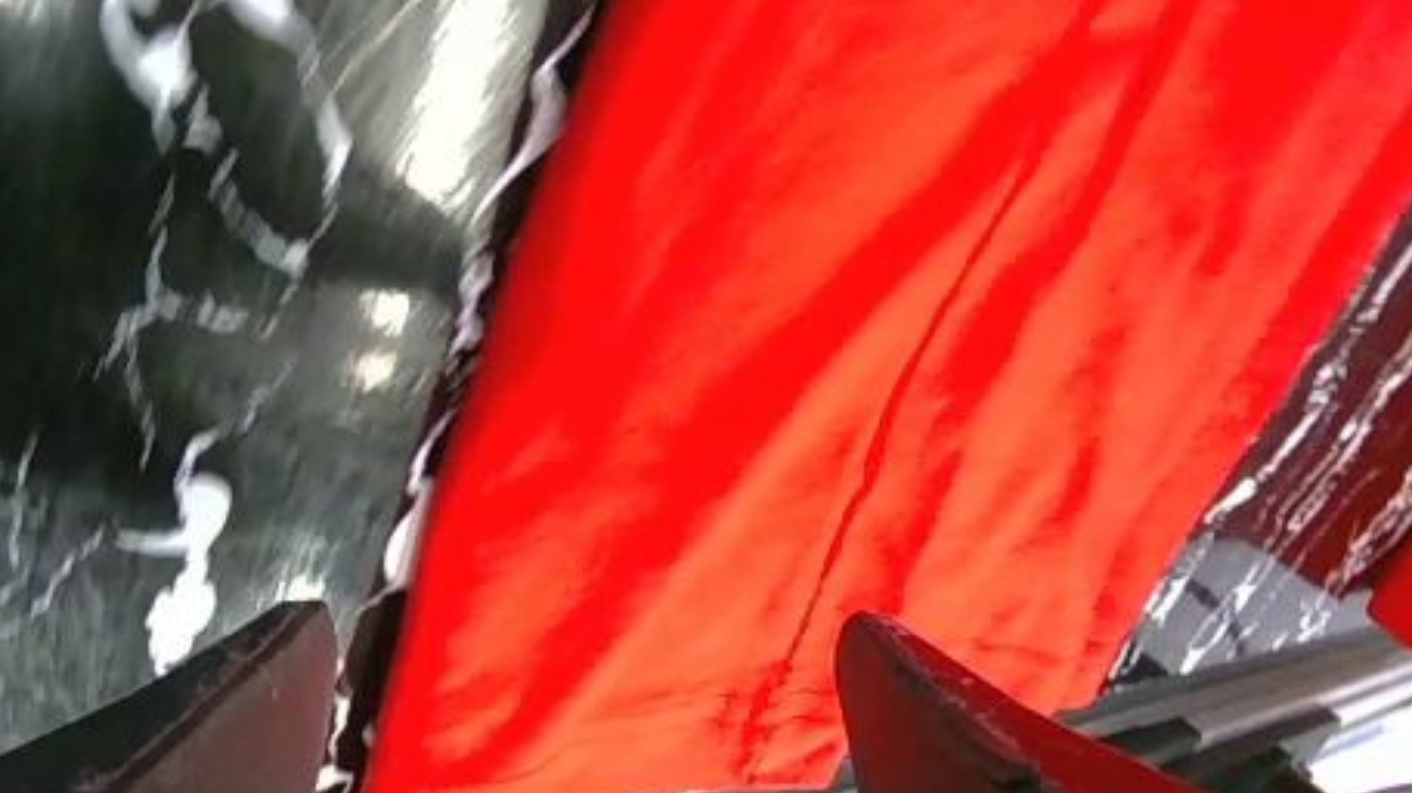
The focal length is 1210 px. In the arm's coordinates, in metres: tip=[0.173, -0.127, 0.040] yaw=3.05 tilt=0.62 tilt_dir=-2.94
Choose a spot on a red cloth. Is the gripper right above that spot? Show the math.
Red cloth: at (1011, 106)
Spot straight below the gripper: (479, 514)
Error right in the picture ≈ 0.092 m
Error up in the picture ≈ 0.038 m
Picture right, in the arm's axes = (cos(yaw), sin(yaw)) = (cos(3.05), sin(3.05)) = (-0.996, 0.091)
Picture up, in the arm's axes = (-sin(yaw), cos(yaw)) = (-0.091, -0.996)
Move = error right * picture right + error up * picture up = 0.092 * (-0.996, 0.091) + 0.038 * (-0.091, -0.996) = (-0.095, -0.029) m
Target = tip + move = (0.173, -0.127) + (-0.095, -0.029) = (0.078, -0.156) m
Length of the move = sqrt((-0.095)^2 + (-0.029)^2) = 0.099 m
Lined up (within 0.02 m)? 0.099 >= 0.02, so no
